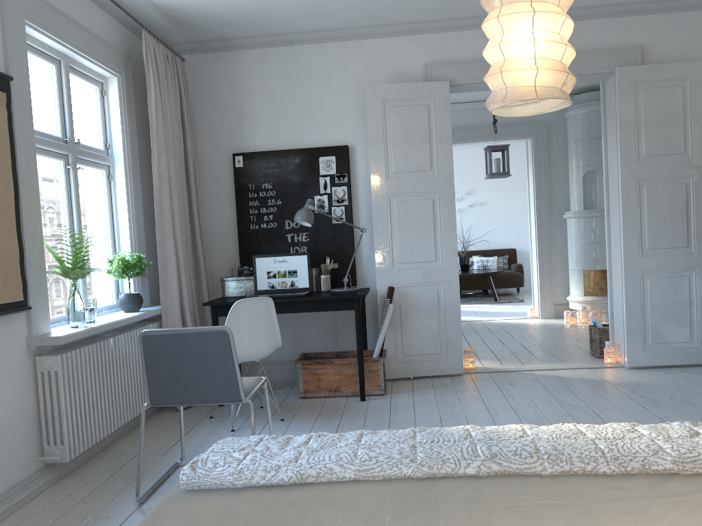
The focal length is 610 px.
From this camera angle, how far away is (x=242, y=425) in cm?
388

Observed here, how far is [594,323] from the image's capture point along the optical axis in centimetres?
537

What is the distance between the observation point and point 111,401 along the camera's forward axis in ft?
11.6

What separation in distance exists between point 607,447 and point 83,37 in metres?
3.66

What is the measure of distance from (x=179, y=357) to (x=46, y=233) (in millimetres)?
1351

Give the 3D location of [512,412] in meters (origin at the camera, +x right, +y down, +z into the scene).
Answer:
(1.01, 0.87, 3.82)

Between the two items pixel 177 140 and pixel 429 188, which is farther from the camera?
pixel 429 188

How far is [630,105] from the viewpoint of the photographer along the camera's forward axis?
467 cm

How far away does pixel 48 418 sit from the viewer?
3.04m

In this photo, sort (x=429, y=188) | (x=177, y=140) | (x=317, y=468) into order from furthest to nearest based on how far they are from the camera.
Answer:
(x=429, y=188) > (x=177, y=140) > (x=317, y=468)

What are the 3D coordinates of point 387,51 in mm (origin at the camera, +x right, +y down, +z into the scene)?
(294, -1790, 4872)

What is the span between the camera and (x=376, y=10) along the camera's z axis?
4.48 metres

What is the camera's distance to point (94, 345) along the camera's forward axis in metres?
3.37

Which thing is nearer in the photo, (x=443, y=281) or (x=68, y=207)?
(x=68, y=207)

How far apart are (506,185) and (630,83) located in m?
7.11

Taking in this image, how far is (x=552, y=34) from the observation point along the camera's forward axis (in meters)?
2.16

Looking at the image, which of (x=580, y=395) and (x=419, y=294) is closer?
(x=580, y=395)

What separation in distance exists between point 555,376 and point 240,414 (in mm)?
2410

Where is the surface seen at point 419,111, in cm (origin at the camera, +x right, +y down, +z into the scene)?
(54, -128, 477)

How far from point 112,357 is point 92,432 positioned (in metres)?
0.47

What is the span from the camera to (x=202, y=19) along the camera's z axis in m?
4.45

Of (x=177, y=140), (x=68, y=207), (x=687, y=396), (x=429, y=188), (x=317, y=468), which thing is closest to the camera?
(x=317, y=468)

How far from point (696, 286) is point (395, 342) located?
7.76ft
